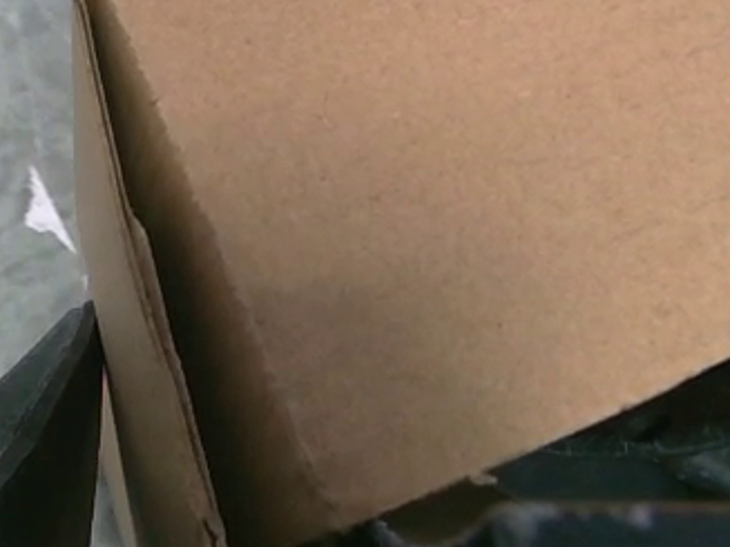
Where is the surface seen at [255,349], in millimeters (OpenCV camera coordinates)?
(-9, 6, 72)

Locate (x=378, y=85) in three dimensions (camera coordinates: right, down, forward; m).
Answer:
(0.001, -0.018, 0.083)

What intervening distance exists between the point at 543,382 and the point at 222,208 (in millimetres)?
31

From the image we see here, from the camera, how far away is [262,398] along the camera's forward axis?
7.2cm

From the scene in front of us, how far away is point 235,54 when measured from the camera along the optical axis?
0.271 feet

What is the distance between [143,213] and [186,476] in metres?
0.028

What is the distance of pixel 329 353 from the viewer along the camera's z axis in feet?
0.240

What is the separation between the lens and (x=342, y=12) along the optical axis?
0.086m

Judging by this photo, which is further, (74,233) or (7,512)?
(74,233)

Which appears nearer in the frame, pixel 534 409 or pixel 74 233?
pixel 534 409

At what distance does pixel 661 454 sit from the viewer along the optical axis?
16.1cm

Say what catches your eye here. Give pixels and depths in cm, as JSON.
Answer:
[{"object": "paper box", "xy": [525, 139], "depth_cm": 8.4}]

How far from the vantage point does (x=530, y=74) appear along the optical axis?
8.7cm

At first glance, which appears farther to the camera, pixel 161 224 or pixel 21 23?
pixel 21 23

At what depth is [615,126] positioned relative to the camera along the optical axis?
8.7 cm

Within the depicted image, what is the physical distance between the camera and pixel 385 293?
76 mm

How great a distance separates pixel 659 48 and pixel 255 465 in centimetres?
5.8

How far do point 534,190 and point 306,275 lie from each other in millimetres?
23
